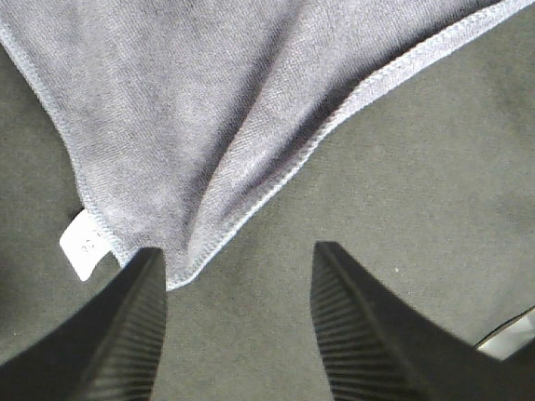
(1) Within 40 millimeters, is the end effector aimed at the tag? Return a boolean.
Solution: false
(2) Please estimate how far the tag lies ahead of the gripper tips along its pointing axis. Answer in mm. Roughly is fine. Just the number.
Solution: 89
